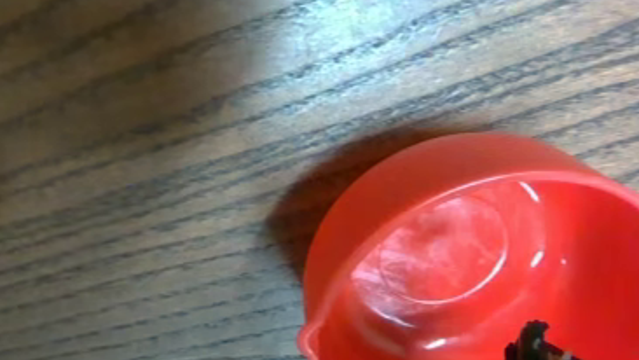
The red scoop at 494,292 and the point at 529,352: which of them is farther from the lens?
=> the red scoop at 494,292
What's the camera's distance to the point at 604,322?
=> 0.117 m
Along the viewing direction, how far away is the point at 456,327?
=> 0.133 m
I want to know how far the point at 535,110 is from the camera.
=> 0.123 m
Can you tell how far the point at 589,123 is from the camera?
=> 0.126 m
